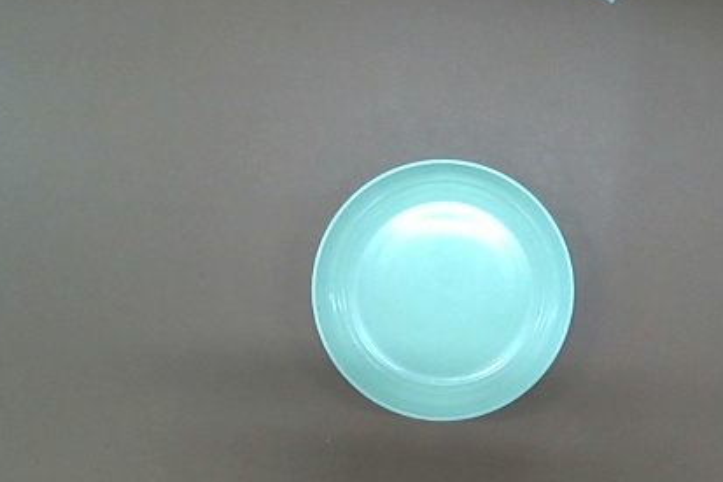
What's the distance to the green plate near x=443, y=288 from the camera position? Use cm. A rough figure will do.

53 cm.

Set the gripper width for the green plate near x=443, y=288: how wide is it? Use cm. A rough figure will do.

20 cm.

